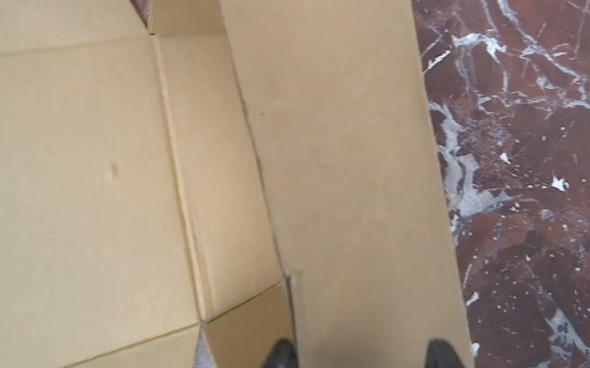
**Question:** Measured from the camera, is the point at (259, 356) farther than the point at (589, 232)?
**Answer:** no

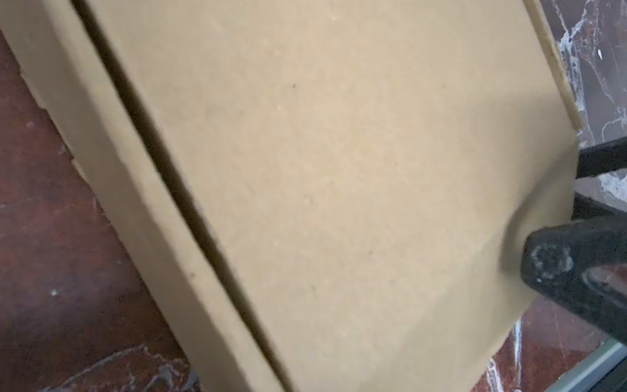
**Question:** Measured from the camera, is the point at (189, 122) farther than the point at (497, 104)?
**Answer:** no

